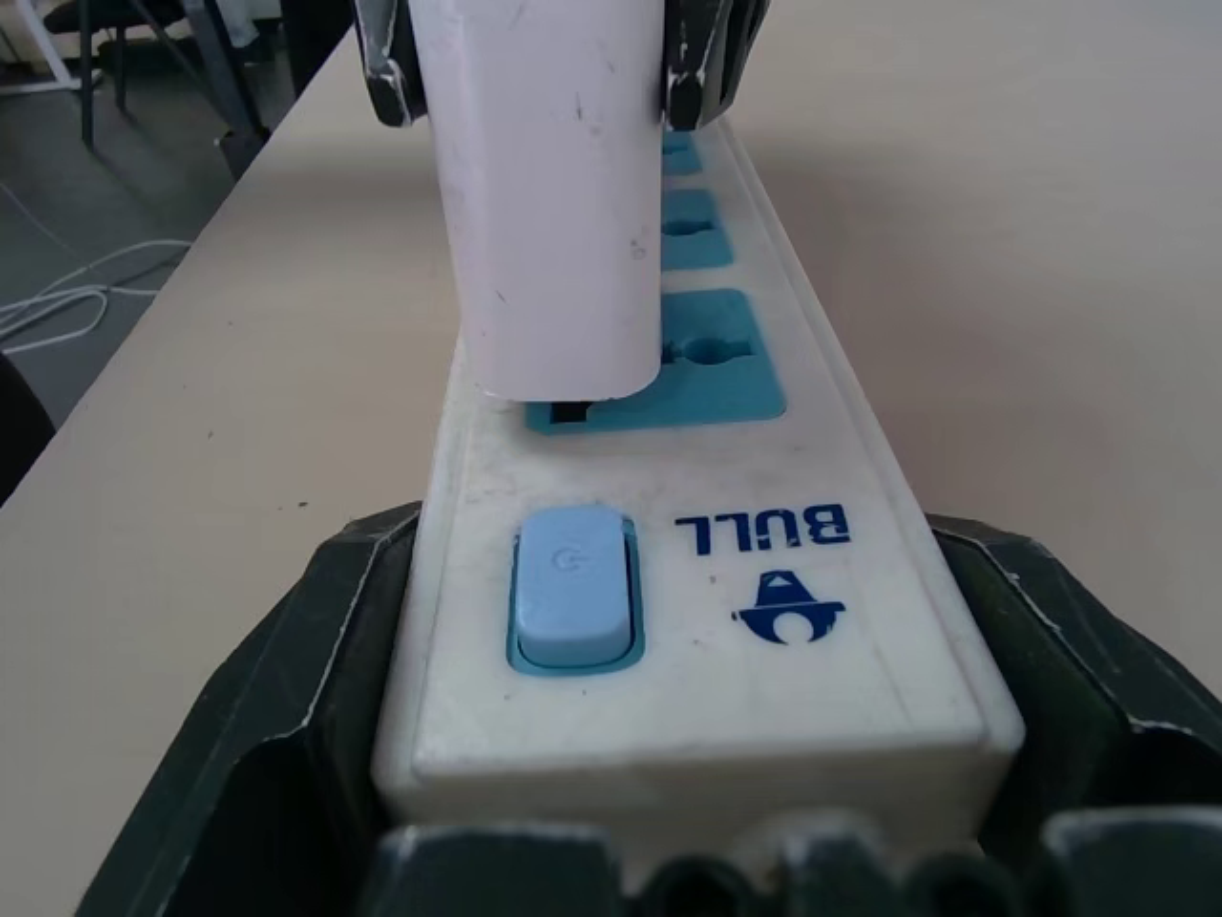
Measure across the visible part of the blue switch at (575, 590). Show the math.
Actual size ≈ 1.7 cm
Edges: (575, 507), (575, 675)
Size in the image = 675 − 507 = 168 px
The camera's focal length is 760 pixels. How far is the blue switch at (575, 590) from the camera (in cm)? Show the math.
Distance = focal length × actual size ÷ size in the image = 760 × 1.7 ÷ 168 = 7.7 cm
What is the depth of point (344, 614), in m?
0.07
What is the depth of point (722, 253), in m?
0.13
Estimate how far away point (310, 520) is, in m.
0.15
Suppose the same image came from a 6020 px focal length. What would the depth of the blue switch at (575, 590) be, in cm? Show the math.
Distance = focal length × actual size ÷ size in the image = 6020 × 1.7 ÷ 168 = 60.9 cm
